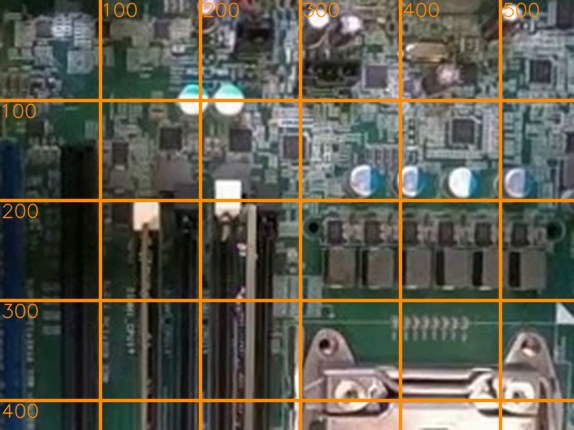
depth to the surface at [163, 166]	8.9 inches
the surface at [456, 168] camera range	9.1 inches
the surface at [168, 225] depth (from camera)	8.7 inches
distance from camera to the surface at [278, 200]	8.5 inches
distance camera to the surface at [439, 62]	9.4 inches
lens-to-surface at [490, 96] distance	9.5 inches
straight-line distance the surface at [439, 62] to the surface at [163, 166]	3.1 inches
